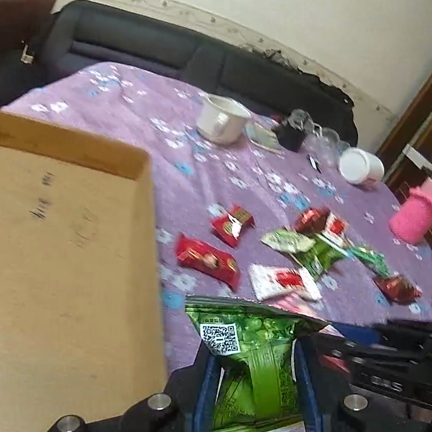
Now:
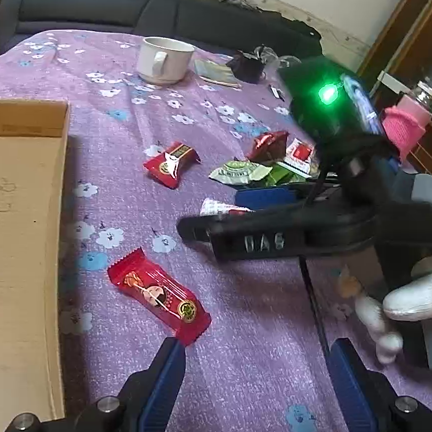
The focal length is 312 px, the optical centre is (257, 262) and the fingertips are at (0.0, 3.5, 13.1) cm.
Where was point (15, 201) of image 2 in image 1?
[98, 232]
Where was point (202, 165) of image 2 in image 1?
[255, 229]
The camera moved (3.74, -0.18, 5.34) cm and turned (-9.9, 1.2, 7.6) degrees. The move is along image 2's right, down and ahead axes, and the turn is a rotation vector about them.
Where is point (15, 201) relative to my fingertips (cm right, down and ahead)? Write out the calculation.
Same point in image 1: (98, 232)
Lens distortion: too large to triangulate
Estimated depth: about 17.7 cm
Right of the camera: about -18.0 cm
Down from the camera: about -4.5 cm
From the fingertips = (right, down, depth) - fingertips = (-18.0, -4.5, 17.7) - (0.0, 3.5, 13.1) = (-18.0, -8.0, 4.6) cm
Would closing now pinch that exact spot? no
